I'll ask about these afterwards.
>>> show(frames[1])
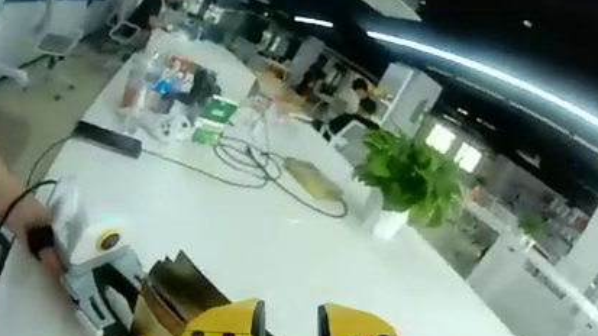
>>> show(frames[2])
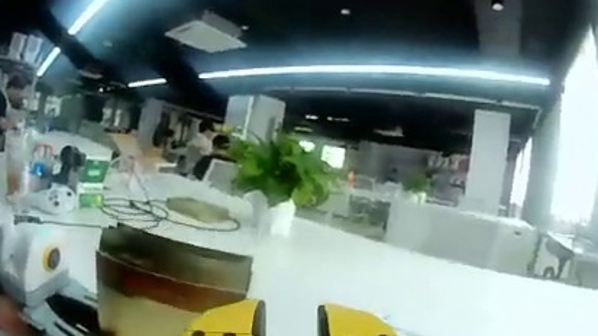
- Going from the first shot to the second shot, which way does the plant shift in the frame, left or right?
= left
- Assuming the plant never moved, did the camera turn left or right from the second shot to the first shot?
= left
